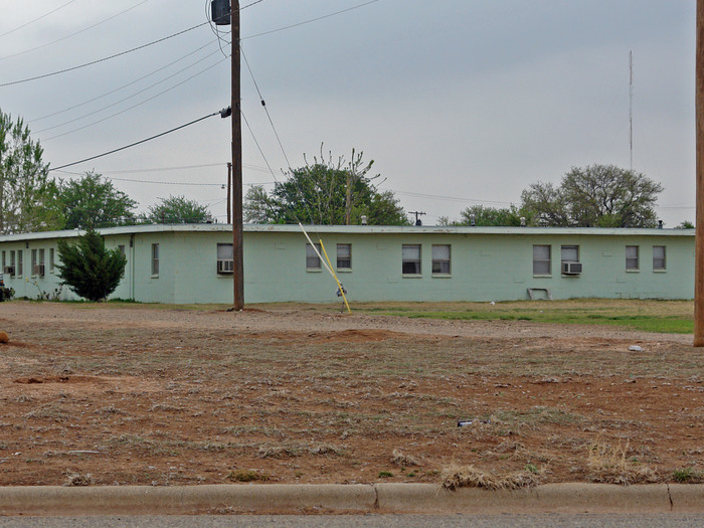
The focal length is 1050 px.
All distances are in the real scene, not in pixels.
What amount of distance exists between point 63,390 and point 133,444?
11.0 ft

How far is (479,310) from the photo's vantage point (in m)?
35.1

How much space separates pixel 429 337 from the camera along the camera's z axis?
2037 centimetres

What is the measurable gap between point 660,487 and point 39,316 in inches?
982

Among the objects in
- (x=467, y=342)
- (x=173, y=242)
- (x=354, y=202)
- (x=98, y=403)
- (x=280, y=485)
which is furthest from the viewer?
(x=354, y=202)

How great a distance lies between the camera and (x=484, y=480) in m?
7.41

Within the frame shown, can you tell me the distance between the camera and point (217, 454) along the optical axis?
8365 millimetres

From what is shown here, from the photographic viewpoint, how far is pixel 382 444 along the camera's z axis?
8.89 metres

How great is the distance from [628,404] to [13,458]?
6380mm

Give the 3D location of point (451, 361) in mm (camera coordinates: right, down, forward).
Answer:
(1427, 1412, 15326)

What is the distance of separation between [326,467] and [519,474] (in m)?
1.44

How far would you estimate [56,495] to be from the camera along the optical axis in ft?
23.1

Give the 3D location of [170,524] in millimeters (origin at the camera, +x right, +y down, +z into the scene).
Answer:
(-1168, 1675, 6698)

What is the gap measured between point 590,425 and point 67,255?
105 ft

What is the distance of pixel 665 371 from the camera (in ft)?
46.0

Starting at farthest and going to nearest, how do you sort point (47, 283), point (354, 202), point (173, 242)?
1. point (354, 202)
2. point (47, 283)
3. point (173, 242)

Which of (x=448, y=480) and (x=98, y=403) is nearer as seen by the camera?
(x=448, y=480)

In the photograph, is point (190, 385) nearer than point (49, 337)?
Yes

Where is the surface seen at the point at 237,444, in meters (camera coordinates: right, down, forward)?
(-0.96, 1.50, 8.73)

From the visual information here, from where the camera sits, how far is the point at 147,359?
15450 mm

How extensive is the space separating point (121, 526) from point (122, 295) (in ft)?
121

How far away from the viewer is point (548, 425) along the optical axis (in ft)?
32.2

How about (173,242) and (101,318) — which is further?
(173,242)
